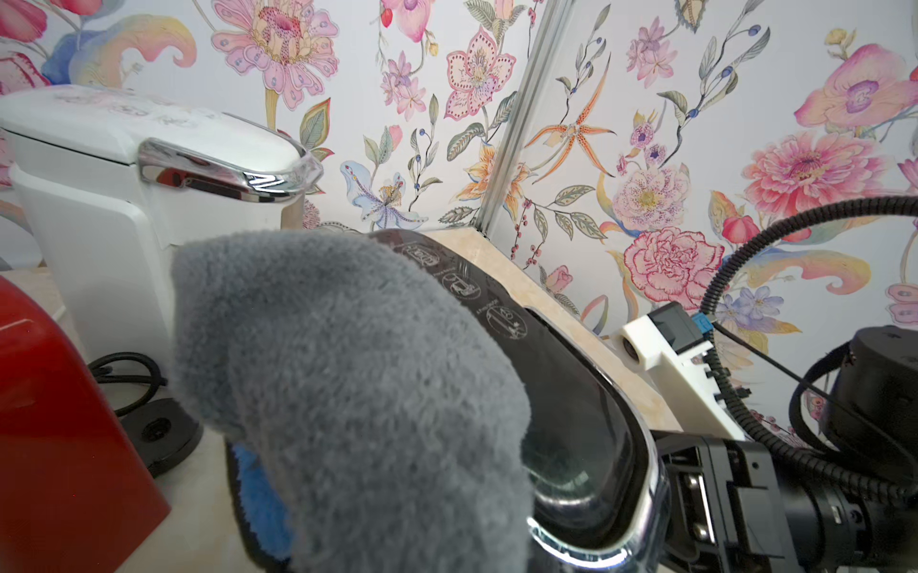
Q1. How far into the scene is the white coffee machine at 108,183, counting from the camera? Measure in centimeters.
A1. 22.3

